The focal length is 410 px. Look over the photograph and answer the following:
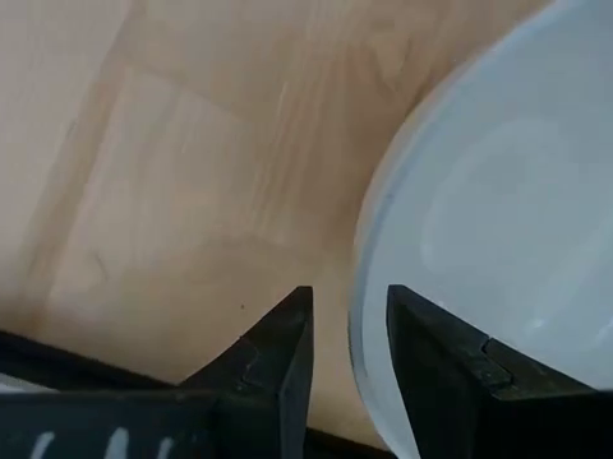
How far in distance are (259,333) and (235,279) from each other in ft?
0.308

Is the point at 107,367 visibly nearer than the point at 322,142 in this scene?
No

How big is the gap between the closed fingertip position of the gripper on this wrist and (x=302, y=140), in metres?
0.068

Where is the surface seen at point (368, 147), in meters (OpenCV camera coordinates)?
(0.023, -0.030, 0.153)

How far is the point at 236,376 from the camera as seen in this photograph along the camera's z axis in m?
0.060

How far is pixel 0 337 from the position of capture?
0.530 feet

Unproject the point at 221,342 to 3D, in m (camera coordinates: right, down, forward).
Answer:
(-0.036, 0.048, 0.176)

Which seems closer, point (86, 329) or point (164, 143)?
point (164, 143)

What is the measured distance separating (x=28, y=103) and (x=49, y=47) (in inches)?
0.78

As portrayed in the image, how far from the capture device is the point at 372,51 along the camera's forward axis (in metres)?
0.141

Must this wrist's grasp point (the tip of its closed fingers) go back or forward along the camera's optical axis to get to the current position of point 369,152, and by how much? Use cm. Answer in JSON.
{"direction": "forward", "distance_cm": 4.5}

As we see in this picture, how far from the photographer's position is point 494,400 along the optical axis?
5.4 cm

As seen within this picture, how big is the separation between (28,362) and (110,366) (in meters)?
0.029

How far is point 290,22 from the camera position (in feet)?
0.446

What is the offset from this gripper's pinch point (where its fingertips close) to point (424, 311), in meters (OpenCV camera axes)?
(0.012, -0.003, -0.024)

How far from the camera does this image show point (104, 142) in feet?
0.472

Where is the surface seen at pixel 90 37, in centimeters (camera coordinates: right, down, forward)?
(-6.9, -6.1, 13.2)

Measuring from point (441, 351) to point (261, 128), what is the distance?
104mm

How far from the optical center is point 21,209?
14.9 centimetres

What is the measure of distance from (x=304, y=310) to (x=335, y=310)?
0.091 m

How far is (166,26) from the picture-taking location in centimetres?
13.3

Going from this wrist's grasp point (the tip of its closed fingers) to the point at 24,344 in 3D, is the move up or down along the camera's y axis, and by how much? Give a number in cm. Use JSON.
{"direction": "down", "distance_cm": 2.5}

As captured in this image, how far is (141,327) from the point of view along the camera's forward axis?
0.170 m

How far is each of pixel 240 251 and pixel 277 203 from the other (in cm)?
2.4

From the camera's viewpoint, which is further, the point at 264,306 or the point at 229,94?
the point at 264,306
